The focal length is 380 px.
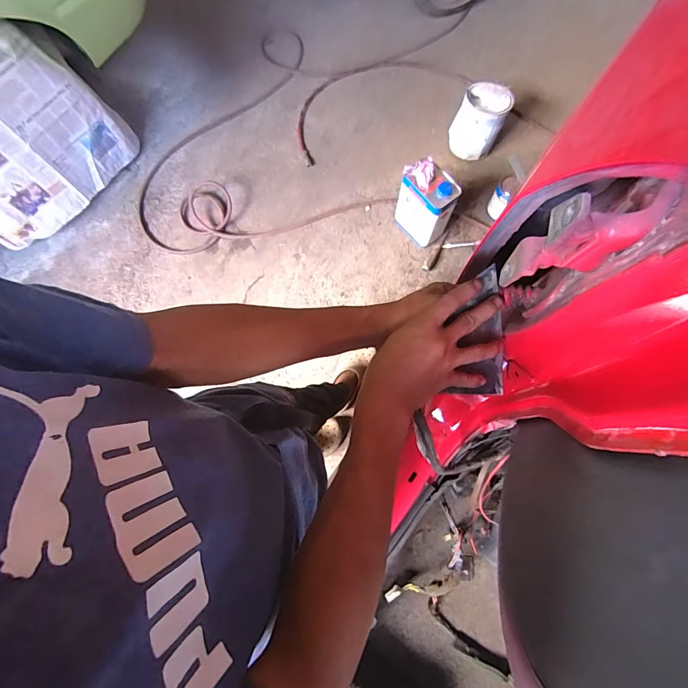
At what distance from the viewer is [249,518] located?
0.978ft

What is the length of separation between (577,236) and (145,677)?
1.100 ft

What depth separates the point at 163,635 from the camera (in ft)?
0.66

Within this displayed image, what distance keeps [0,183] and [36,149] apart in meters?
0.16

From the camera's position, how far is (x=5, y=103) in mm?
1142

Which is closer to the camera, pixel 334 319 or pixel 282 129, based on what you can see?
pixel 334 319

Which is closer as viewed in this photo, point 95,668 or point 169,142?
point 95,668

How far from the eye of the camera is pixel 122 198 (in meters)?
1.55

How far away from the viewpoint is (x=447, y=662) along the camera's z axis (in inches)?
26.26

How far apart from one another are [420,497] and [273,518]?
14.12 inches

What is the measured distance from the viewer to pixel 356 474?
31.5 centimetres

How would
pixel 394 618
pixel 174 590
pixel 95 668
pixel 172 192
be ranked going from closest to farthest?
pixel 95 668 → pixel 174 590 → pixel 394 618 → pixel 172 192

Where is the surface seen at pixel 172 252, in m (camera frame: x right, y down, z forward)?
(-0.670, -0.357, 1.485)

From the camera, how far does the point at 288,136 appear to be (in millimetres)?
1611

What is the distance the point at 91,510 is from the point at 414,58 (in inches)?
87.82

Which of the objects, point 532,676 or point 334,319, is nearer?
point 532,676

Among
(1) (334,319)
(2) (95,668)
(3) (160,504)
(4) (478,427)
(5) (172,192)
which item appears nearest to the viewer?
(2) (95,668)

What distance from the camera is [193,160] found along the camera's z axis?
5.211 ft

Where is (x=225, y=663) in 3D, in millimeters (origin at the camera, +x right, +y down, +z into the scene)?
(-72, 196, 232)

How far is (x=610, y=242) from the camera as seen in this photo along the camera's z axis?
0.24 m

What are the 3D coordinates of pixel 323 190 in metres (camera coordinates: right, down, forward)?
(-0.085, -0.628, 1.555)

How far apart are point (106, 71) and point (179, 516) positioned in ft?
6.94

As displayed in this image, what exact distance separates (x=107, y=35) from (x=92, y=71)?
0.49m
